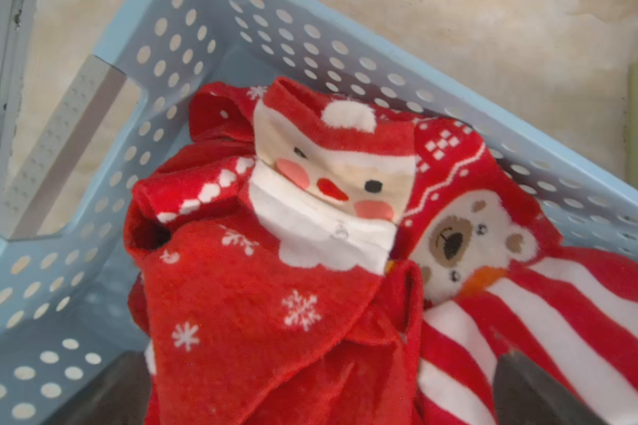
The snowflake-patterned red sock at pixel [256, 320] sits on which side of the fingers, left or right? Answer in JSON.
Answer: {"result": "left"}
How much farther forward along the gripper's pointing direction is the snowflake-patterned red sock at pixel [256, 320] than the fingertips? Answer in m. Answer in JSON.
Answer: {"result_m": 0.034}
